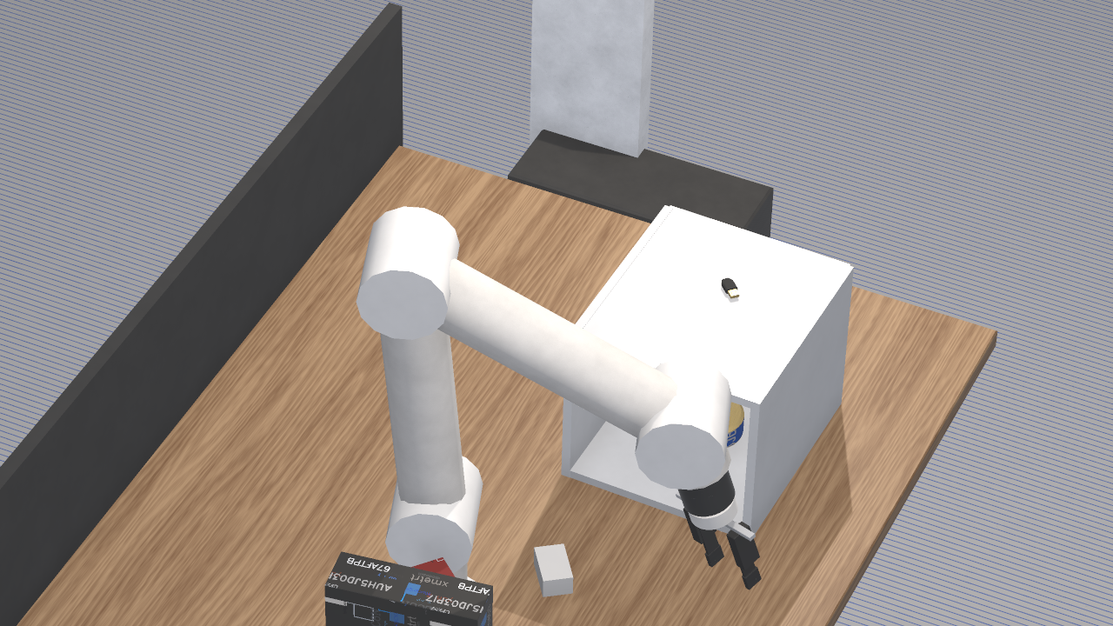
Check whether the distance from the camera to the block at (x=553, y=570) is below 7.8 meters.
yep
For this image, determine the depth of the spot at pixel (x=579, y=322). Roughly is fine. Answer in a sentence.
The spot at pixel (x=579, y=322) is at a depth of 5.0 meters.
Which is at a greater distance from the camera, the spot at pixel (x=151, y=372) or the spot at pixel (x=897, y=529)? Answer in a sentence.
Comparing the spot at pixel (x=151, y=372) with the spot at pixel (x=897, y=529), the object at greater depth is the spot at pixel (x=897, y=529).
the depth at the plug at (x=729, y=288)? Roughly is fine. Answer in a sentence.
The camera sees the plug at (x=729, y=288) at a depth of 5.0 meters.
what depth is the spot at pixel (x=726, y=238) at
Roughly is fine. Answer in a sentence.
Relative to the camera, the spot at pixel (x=726, y=238) sits at a depth of 5.1 meters.
